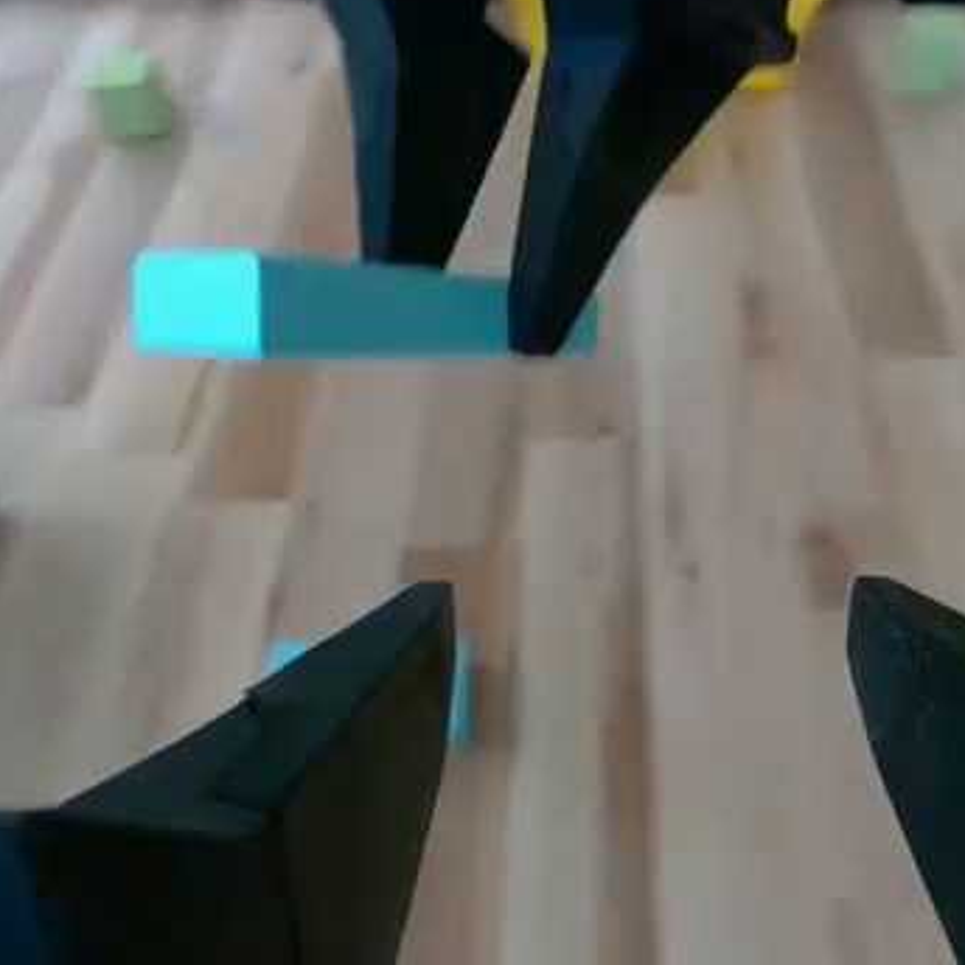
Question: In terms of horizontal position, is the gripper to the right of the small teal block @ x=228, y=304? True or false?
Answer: true

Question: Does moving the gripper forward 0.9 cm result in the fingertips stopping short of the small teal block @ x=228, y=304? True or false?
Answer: true

